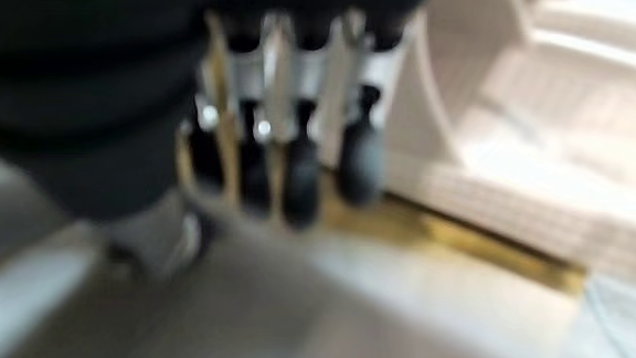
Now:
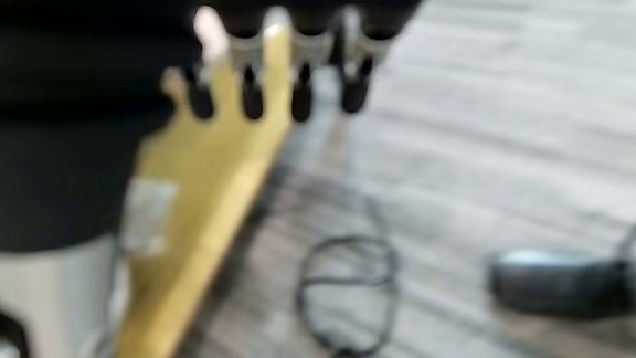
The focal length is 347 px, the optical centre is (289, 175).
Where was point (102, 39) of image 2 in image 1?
on the gripper
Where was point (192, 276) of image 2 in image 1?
out of view
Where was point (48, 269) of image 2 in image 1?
moved
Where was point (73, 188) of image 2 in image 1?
on the gripper
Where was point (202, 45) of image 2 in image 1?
on the gripper
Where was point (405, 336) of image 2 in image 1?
out of view
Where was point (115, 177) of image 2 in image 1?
on the gripper
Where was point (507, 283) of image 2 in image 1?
out of view
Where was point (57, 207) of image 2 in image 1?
on the gripper
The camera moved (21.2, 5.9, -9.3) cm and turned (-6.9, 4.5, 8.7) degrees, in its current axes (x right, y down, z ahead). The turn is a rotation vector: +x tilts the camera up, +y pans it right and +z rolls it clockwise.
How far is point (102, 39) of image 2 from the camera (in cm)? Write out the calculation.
Match in image 1: it moves with the camera, so can't triangulate
Estimated depth ≈ 5.5 cm
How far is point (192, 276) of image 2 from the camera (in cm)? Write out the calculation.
Match in image 1: out of view, so can't triangulate
Estimated depth ≈ 40.9 cm
